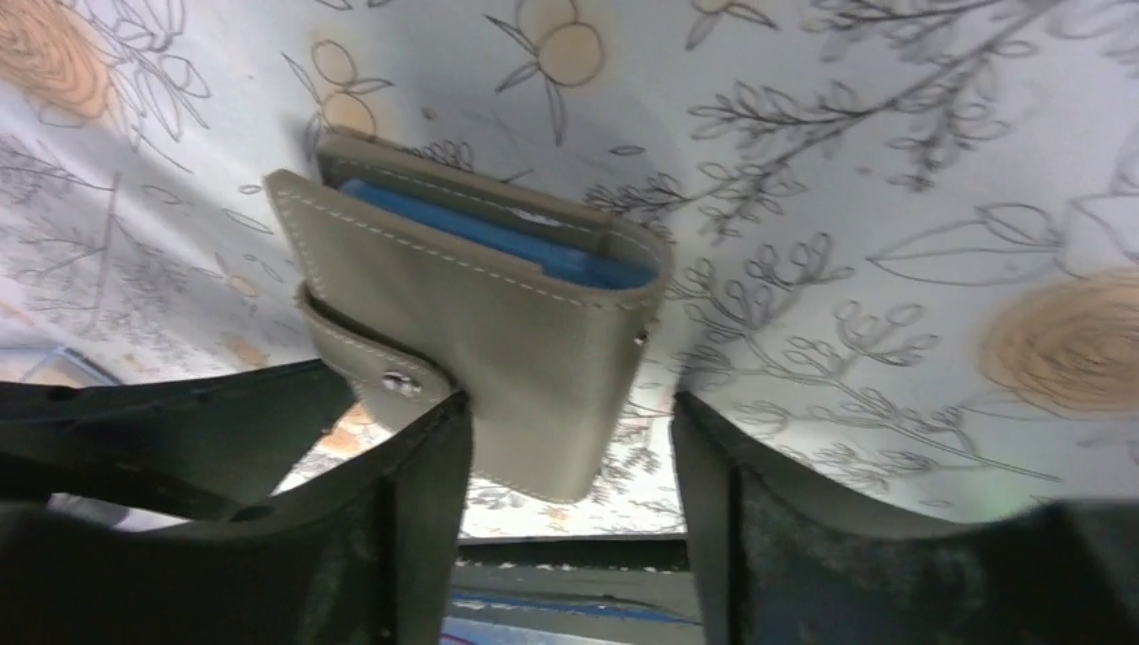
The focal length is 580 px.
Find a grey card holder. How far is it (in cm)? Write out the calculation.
Position in the image: (437, 315)
Edge pixels: (294, 253), (633, 378)
Size in pixels = √((633 − 294)² + (378 − 253)²) = 361 px
Real size ≈ 7.6 cm
Depth = focal length × real size ÷ size in pixels = 580 × 7.6 ÷ 361 = 12.2 cm
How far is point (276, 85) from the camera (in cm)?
10.8
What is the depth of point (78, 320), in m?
0.24
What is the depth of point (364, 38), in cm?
9.5
